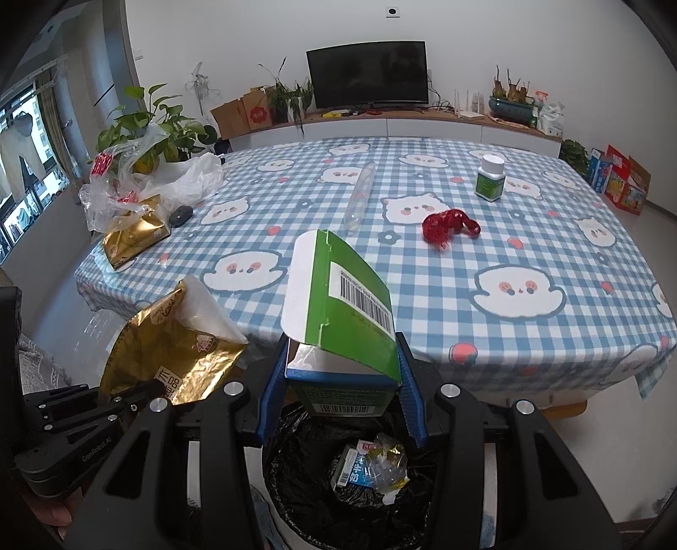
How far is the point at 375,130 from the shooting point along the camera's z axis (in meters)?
1.39

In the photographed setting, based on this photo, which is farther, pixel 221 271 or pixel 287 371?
pixel 221 271

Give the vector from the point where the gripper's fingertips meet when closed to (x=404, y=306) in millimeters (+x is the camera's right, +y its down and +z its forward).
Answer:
(57, -5, 123)

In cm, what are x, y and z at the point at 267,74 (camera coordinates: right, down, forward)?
(-55.7, -144.1, 139.6)

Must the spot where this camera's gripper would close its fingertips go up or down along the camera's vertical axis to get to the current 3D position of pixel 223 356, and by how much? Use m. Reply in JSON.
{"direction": "down", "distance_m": 0.029}

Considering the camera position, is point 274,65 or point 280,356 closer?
point 280,356

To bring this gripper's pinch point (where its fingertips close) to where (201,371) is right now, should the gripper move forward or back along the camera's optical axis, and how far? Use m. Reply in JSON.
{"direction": "forward", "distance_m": 0.045}

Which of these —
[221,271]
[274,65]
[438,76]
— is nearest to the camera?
[221,271]

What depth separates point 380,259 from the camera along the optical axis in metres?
0.30

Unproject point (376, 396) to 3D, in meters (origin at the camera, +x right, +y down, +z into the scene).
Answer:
(0.013, 0.051, 0.102)

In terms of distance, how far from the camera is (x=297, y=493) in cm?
31.7

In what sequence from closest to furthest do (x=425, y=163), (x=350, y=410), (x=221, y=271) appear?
(x=350, y=410), (x=221, y=271), (x=425, y=163)

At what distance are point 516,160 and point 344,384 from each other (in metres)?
0.66

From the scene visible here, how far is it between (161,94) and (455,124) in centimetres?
240.6

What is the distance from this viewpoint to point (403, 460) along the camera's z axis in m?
0.41

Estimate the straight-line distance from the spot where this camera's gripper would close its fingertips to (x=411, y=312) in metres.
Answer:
0.13

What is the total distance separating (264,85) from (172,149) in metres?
1.30

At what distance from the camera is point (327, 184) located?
459 mm

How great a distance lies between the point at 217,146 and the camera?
1626 mm

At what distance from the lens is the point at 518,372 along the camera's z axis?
0.660 ft

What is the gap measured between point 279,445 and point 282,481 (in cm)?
6.7

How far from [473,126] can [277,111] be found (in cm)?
123.2

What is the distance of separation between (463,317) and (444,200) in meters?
0.22

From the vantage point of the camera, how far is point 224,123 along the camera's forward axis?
144.1 centimetres

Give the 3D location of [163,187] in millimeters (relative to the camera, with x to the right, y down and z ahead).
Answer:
(-394, -191, 440)

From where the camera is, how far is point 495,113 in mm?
1187

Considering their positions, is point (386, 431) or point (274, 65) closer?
point (386, 431)
